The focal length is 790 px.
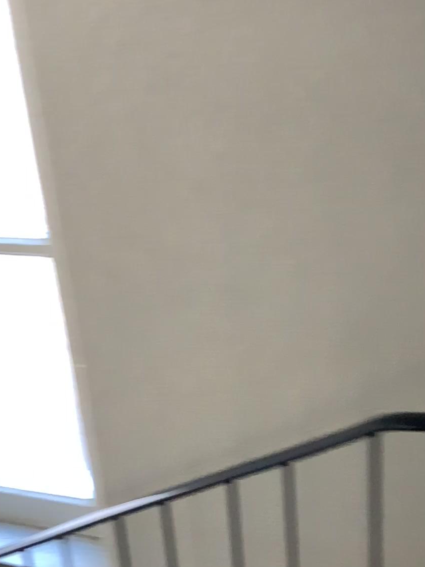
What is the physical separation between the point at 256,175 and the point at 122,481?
968mm

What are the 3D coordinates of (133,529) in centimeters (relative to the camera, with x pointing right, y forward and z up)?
(-23, 223, -70)

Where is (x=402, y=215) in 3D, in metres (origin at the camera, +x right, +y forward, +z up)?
(0.39, 1.61, 0.14)

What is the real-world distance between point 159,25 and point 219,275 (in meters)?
0.55

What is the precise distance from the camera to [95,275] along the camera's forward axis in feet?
6.54

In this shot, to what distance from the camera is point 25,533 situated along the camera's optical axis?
2.66 meters

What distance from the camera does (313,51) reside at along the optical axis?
1.58 meters

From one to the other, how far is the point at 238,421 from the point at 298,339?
288 mm

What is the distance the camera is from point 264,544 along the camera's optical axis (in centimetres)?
204

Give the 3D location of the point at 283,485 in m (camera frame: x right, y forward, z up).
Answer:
(0.17, 1.87, -0.48)

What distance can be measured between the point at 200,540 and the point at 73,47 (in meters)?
1.29

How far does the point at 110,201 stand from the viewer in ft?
6.22

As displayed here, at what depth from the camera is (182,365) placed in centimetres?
196

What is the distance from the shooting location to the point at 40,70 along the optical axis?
1855mm

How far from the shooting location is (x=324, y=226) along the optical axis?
169 centimetres

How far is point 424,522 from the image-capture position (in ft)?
5.97
